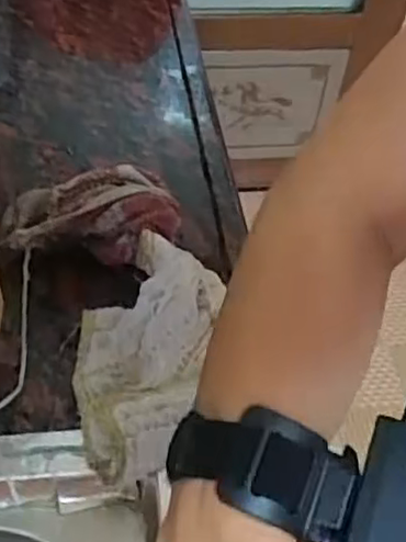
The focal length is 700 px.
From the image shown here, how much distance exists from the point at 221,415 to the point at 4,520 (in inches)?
8.51

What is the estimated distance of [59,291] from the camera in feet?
1.82

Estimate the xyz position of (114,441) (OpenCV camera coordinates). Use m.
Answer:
(-0.053, 0.100, 0.424)

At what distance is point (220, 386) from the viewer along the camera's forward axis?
10.62 inches

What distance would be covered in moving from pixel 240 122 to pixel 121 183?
1.54 metres

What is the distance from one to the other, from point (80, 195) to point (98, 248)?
44 mm

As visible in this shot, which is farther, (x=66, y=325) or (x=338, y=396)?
(x=66, y=325)

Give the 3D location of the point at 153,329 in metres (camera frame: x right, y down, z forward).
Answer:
(-0.033, 0.038, 0.462)

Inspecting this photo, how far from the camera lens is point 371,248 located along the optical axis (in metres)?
0.28

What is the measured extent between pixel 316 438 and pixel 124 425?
188 millimetres

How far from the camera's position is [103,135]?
0.67m

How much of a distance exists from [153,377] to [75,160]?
267 mm

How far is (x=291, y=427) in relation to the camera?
0.26 m

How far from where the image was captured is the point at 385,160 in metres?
0.27

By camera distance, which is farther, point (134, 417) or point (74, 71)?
point (74, 71)

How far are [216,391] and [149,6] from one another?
712 mm

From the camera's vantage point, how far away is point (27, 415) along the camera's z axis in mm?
452

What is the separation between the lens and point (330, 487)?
0.899 ft

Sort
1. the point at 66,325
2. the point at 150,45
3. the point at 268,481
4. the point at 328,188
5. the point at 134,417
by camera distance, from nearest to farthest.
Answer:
1. the point at 268,481
2. the point at 328,188
3. the point at 134,417
4. the point at 66,325
5. the point at 150,45

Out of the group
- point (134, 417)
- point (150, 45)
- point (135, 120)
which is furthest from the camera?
point (150, 45)

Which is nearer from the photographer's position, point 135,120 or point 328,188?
point 328,188

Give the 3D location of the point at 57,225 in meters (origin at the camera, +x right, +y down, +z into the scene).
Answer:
(-0.104, -0.033, 0.495)

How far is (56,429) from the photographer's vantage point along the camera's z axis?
45.0 cm
